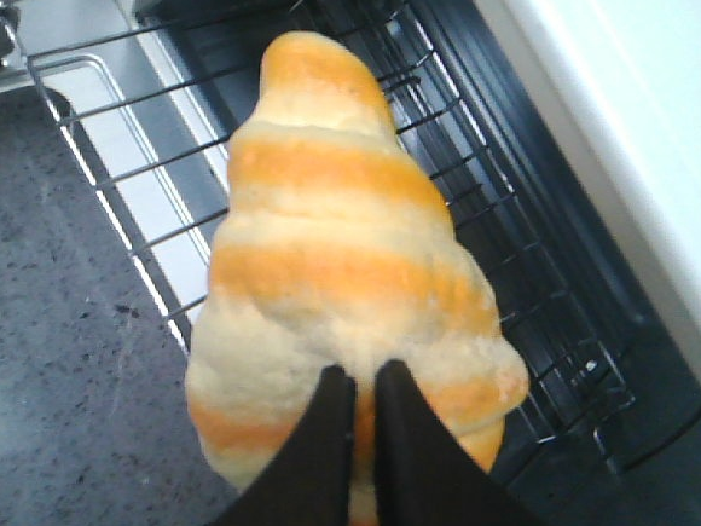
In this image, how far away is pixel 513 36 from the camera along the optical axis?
11.7cm

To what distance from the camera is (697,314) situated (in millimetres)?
115

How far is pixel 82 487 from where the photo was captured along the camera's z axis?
224 mm

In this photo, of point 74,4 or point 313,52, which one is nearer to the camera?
point 313,52

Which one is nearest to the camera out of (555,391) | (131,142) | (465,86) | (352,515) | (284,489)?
(284,489)

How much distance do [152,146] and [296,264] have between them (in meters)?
0.145

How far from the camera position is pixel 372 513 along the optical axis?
104 mm

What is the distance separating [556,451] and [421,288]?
0.638 feet

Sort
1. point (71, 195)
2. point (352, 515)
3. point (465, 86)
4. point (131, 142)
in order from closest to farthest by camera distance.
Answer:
point (352, 515)
point (131, 142)
point (71, 195)
point (465, 86)

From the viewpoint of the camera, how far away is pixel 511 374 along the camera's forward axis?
0.429ft

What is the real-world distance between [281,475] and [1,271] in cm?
20.1

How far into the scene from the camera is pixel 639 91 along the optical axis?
114 millimetres

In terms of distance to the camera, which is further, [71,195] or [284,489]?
[71,195]

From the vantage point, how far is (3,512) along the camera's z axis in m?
0.210

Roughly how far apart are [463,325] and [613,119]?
5.0 cm

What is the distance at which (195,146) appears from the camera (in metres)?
0.242

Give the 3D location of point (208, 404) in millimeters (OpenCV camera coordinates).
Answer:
(-28, 28, 121)

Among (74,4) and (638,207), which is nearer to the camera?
(638,207)

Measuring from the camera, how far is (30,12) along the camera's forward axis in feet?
0.746

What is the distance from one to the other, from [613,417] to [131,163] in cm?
23.5

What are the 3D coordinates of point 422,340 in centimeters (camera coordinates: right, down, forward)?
(1.4, 1.5, 11.7)

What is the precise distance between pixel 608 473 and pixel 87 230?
0.237 metres

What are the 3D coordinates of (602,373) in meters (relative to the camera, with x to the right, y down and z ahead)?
(0.129, 0.056, 0.303)
